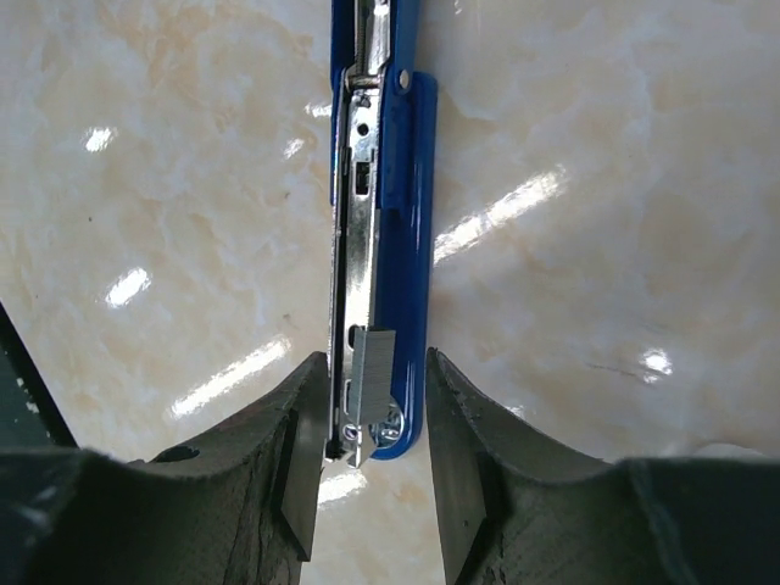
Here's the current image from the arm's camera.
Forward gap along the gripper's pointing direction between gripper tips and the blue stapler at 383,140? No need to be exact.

~0.06 meters

